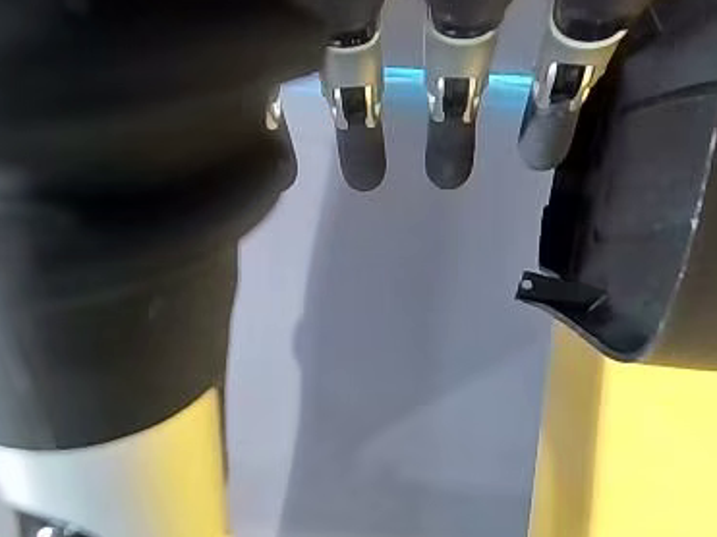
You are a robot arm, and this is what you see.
- distance from camera to the point at 107,400: 0.08m
- the point at 383,342 camera range: 0.79m
- shallower of the point at 250,356 and the point at 190,391: The point at 190,391
